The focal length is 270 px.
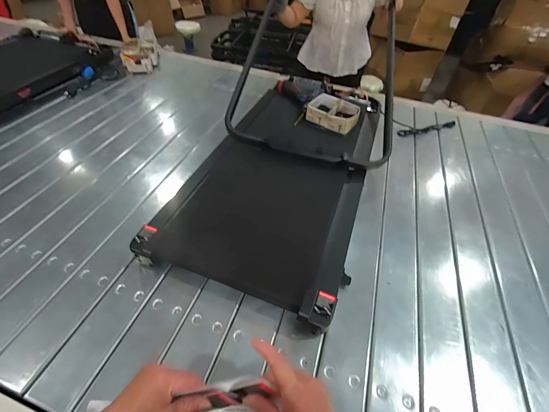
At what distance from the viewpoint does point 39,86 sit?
1.263 metres

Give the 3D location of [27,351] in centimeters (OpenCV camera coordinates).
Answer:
(-49.9, 29.3, 54.3)

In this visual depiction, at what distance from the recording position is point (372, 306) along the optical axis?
0.646 metres

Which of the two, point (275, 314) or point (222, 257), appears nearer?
point (275, 314)

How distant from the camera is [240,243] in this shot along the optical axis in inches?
29.38

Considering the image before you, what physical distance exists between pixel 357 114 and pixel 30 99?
1.432 metres

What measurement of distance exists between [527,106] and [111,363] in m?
2.692

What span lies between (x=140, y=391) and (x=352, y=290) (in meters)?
0.508

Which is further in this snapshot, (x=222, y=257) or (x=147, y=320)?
(x=222, y=257)

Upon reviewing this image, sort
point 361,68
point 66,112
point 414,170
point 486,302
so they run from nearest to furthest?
point 486,302 → point 414,170 → point 66,112 → point 361,68

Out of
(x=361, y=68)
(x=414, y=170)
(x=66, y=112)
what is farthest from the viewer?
(x=361, y=68)

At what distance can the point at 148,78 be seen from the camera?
147.6 centimetres

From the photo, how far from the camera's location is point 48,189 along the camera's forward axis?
86.3 cm

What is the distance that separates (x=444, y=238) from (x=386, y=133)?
0.387 meters

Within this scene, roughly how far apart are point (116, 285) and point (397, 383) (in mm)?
658

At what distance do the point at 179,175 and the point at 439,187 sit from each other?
92.3 cm

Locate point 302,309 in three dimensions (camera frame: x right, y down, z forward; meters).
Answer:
(0.057, 0.212, 0.552)

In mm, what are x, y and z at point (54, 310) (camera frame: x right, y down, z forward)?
(-489, 232, 599)

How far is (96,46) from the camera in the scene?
5.058 feet

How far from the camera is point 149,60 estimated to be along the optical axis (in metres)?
1.488

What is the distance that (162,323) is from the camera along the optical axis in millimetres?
588

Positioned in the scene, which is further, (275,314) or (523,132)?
(523,132)

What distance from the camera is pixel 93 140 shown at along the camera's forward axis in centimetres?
106.3
